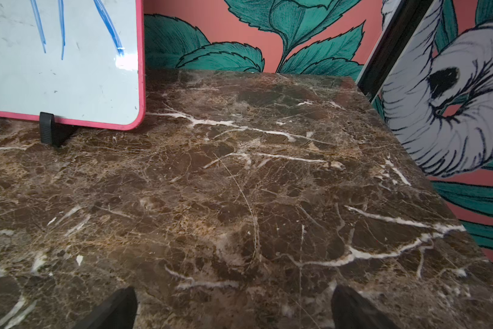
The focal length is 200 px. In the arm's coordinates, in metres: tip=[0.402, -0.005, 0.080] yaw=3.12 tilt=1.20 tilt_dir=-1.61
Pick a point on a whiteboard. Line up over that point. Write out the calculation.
Whiteboard: at (13, 73)
Going straight down, the gripper lands at: (225, 327)
Offset right in the picture ≈ -0.230 m
Offset up in the picture ≈ 0.191 m
Picture right, in the arm's axes = (cos(yaw), sin(yaw)) = (cos(3.12), sin(3.12)) = (-1.000, 0.022)
Picture up, in the arm's axes = (-sin(yaw), cos(yaw)) = (-0.022, -1.000)
Move = offset right × picture right + offset up × picture up = -0.230 × (-1.000, 0.022) + 0.191 × (-0.022, -1.000) = (0.226, -0.196) m
Target = tip + move = (0.402, -0.005) + (0.226, -0.196) = (0.628, -0.201) m
Distance to move = √(0.226² + (-0.196)²) = 0.299 m
Lined up before the move (within 0.02 m)? 0.299 ≥ 0.02, so no
